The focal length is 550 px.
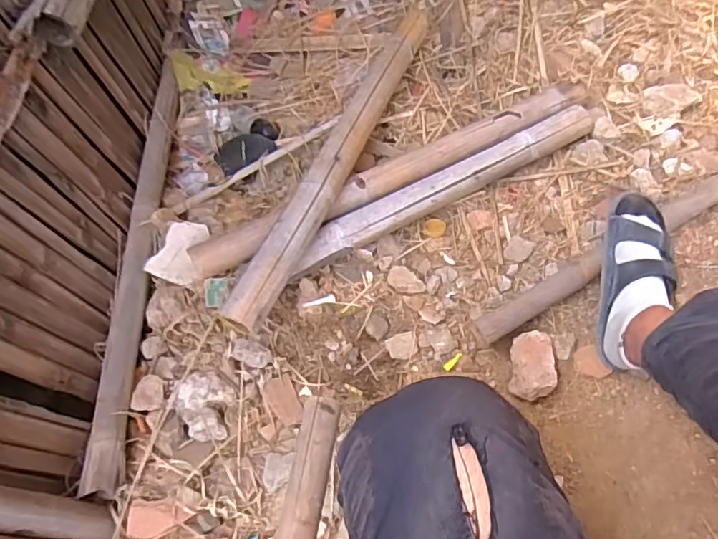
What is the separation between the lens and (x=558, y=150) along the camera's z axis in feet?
3.463

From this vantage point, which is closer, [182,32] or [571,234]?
[571,234]

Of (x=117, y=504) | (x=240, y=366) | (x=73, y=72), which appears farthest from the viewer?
(x=73, y=72)

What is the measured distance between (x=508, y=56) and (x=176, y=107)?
0.748 m

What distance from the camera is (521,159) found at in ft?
3.267

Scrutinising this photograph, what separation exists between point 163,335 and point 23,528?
13.69 inches

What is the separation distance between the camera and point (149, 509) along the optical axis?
2.685 ft

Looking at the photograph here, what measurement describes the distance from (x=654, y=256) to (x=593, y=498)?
37.3cm

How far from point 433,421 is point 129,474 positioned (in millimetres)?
610

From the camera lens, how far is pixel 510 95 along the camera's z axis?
1.140 metres

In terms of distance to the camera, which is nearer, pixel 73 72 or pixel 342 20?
pixel 73 72

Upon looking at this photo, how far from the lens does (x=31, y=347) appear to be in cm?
83.8

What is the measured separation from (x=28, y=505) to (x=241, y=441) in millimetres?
266

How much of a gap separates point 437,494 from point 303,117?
988 millimetres

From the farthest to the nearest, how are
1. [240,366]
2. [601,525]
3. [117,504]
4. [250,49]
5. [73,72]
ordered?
1. [250,49]
2. [73,72]
3. [240,366]
4. [117,504]
5. [601,525]

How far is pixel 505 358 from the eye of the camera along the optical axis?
0.879 metres

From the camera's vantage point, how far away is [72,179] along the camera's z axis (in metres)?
0.998

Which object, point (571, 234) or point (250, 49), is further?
point (250, 49)

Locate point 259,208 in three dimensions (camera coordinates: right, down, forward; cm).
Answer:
(-18.7, -11.5, 112.8)

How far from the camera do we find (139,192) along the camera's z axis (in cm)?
116.4

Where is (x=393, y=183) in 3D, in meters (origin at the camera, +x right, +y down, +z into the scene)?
(0.067, -0.153, 1.004)

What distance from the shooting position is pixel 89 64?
3.740 ft

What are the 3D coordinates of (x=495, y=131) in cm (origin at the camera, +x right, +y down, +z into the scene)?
(26.3, -26.0, 104.1)
